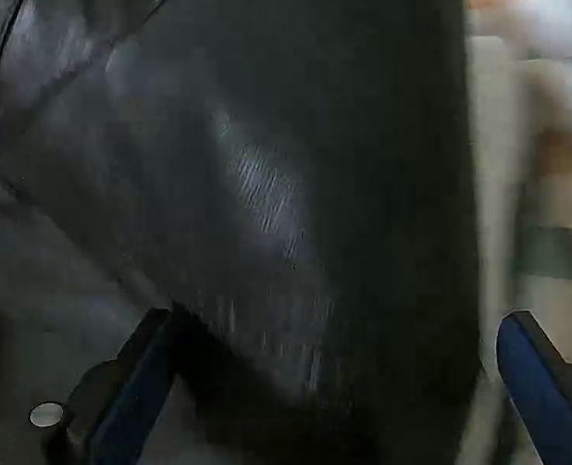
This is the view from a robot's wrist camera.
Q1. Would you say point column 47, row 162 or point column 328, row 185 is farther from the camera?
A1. point column 47, row 162

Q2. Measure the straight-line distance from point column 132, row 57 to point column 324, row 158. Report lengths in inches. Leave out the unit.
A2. 2.2

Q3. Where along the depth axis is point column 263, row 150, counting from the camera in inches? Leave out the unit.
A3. 3.7

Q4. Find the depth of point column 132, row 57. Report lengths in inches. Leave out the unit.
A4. 4.3

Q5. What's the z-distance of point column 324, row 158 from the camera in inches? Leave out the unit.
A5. 3.6

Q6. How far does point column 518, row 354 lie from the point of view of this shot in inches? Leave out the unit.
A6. 3.7

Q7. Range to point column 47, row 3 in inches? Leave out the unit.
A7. 4.7

